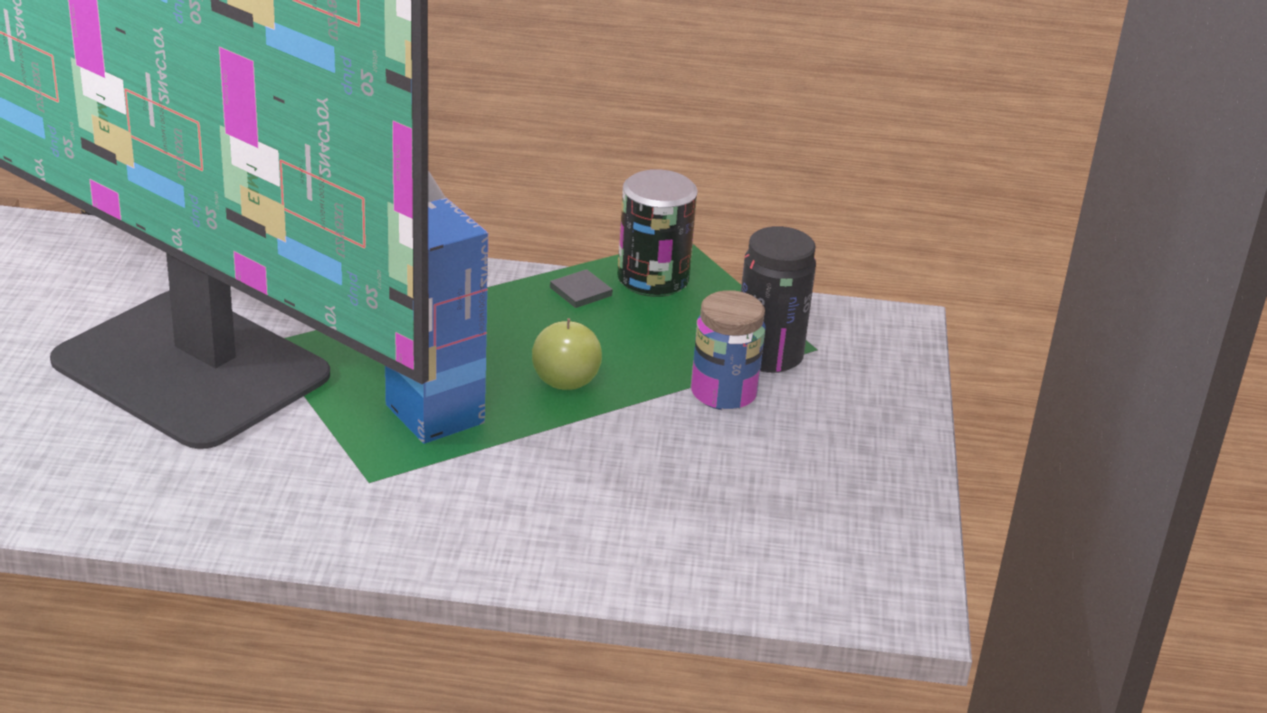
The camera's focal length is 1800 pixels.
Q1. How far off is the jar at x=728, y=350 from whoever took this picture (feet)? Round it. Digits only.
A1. 5

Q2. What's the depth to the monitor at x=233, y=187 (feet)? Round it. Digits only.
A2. 5

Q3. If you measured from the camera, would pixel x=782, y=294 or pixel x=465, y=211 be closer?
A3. pixel x=782, y=294

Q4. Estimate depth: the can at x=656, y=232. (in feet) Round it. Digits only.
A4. 6

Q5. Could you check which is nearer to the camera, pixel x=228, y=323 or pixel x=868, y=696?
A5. pixel x=228, y=323

